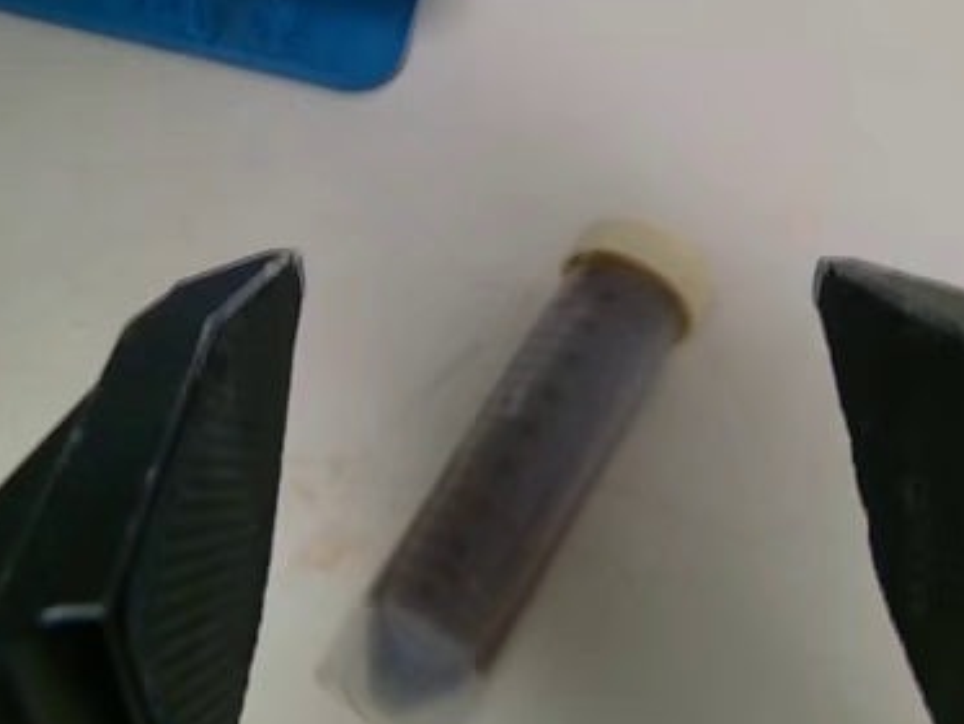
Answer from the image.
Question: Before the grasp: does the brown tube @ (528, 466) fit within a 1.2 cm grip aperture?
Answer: no

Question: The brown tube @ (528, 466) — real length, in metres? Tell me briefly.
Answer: At full length, the brown tube @ (528, 466) measures close to 0.124 m.

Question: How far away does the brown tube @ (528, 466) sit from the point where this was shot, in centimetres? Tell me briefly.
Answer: The brown tube @ (528, 466) sits 19.9 cm from the camera.

